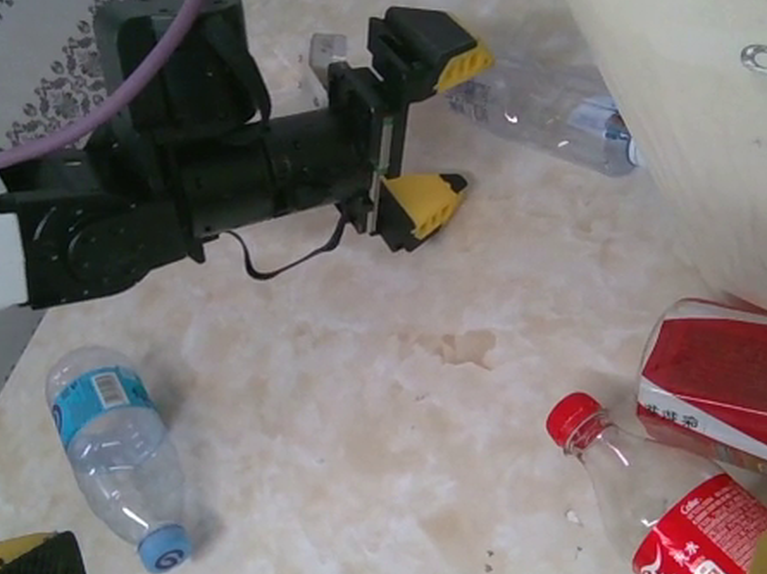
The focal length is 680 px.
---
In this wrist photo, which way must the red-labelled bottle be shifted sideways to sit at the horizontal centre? Left
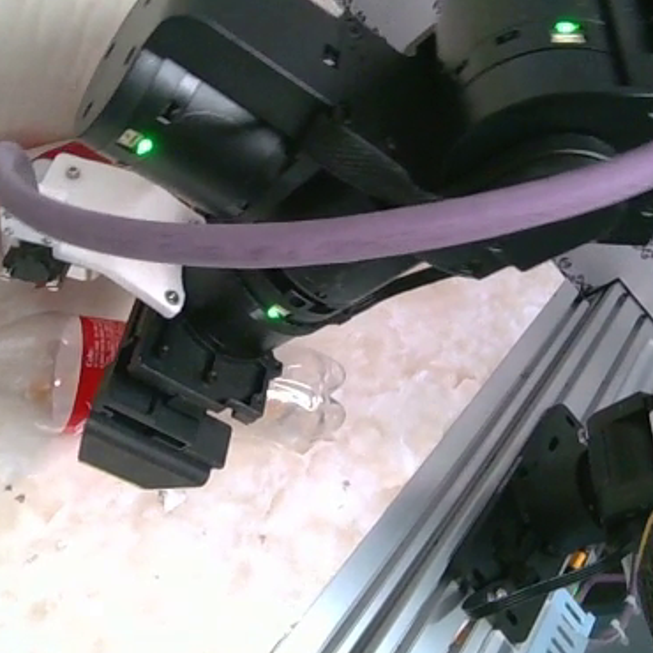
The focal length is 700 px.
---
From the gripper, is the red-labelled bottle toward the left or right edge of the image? Left
